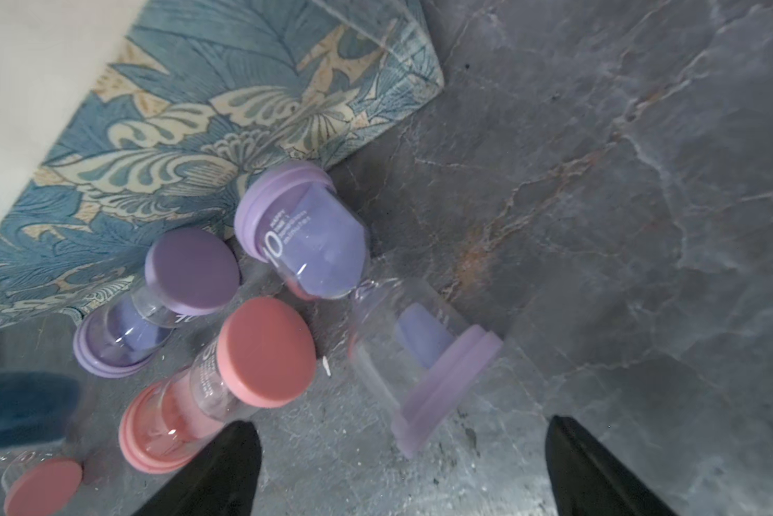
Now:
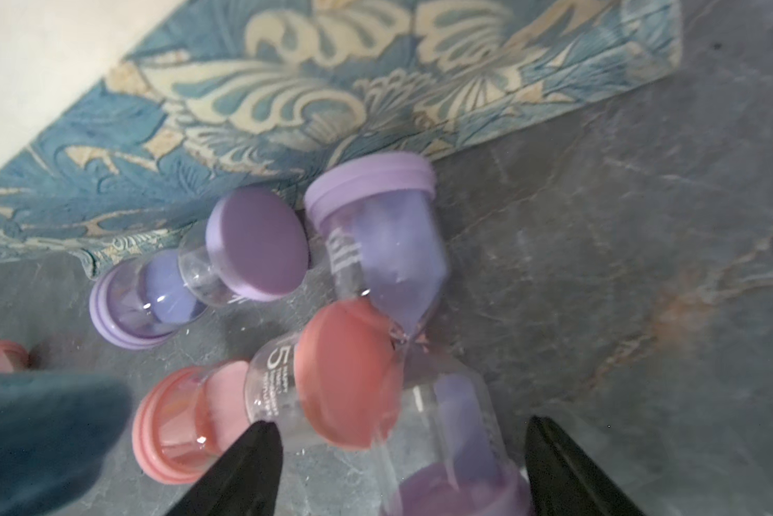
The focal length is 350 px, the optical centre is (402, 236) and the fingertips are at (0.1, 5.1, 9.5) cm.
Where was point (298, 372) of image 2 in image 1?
[216, 359]
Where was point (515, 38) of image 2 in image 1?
[307, 95]
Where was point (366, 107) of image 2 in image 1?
[225, 158]
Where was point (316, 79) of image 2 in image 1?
[172, 152]
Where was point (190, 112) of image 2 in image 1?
[96, 189]
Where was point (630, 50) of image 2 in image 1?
[411, 80]
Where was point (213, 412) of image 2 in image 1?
[178, 409]
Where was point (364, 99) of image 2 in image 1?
[218, 155]
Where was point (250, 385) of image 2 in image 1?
[194, 377]
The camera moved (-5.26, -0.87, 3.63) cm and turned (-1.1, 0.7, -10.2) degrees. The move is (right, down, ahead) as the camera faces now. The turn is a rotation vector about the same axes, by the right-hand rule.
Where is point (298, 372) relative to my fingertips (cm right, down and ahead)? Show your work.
In image 1: (216, 359)
Lens distortion: small
Corrected for the turn = (216, 359) rotated by (1.1, -0.7, 10.2) degrees = (193, 317)
Shift in x = 193 - 298 = -105 px
Pixels from centre = 193 - 402 = -209 px
Depth = (focal length * move right - pixels from centre * move ahead) / shift = (350 * (-5.26) - (-209) * 3.63) / (-105) = (-1841 - (-758.67)) / (-105) = -1082.33 / (-105) = 10.3 cm
Right of the camera ~ -3.0 cm
Down from the camera ~ 3.7 cm
Offset = (right, down, depth) - fingertips = (-3.0, 3.7, 10.3) - (0.1, 5.1, 9.5) = (-3.1, -1.4, 0.8) cm
Between the fingers? maybe
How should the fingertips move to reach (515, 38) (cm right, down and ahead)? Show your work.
In image 1: (307, 95)
Lens distortion: small
Corrected for the turn = (307, 95) rotated by (1.1, -0.7, 10.2) degrees = (329, 72)
Shift in x = 329 - 515 = -186 px
Pixels from centre = 329 - 402 = -73 px
Depth = (focal length * move right - pixels from centre * move ahead) / shift = (350 * (-5.26) - (-73) * 3.63) / (-186) = (-1841 - (-264.99)) / (-186) = -1576.01 / (-186) = 8.5 cm
Right of the camera ~ 2.8 cm
Down from the camera ~ -4.5 cm
Offset = (right, down, depth) - fingertips = (2.8, -4.5, 8.5) - (0.1, 5.1, 9.5) = (2.7, -9.6, -1.0) cm
Between the fingers? no
